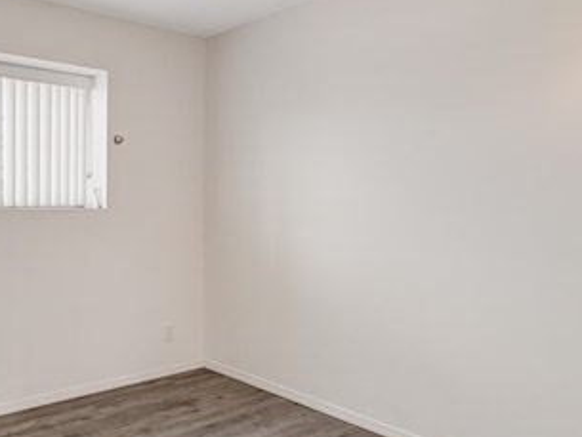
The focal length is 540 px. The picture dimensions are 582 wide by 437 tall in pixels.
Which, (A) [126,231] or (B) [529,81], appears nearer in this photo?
(B) [529,81]

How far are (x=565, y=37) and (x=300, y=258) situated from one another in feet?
6.20

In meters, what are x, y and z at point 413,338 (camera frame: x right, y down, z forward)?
(0.63, 0.65, 3.17)

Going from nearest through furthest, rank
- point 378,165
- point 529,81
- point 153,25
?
1. point 529,81
2. point 378,165
3. point 153,25

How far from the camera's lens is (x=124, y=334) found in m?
3.82

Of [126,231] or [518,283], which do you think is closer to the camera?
[518,283]

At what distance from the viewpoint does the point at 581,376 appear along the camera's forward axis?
8.72 ft

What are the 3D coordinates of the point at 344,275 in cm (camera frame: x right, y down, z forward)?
(30, 35, 348)

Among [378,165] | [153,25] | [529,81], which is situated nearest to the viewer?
[529,81]

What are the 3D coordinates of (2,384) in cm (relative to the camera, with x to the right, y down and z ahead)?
(-180, 104, 314)

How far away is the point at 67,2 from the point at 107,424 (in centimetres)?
269

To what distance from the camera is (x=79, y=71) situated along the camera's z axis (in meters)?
3.55

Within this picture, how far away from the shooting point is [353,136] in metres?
3.40

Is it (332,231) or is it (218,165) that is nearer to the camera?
(332,231)

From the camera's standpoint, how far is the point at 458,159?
117 inches

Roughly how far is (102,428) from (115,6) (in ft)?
8.84

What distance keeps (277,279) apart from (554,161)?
6.05 feet

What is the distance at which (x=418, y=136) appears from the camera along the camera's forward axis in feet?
10.2

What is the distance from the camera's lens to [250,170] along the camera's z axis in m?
3.99

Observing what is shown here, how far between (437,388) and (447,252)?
0.72 meters

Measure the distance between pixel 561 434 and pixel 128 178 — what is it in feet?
9.45

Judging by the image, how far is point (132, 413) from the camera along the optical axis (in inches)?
131

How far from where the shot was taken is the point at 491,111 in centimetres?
287
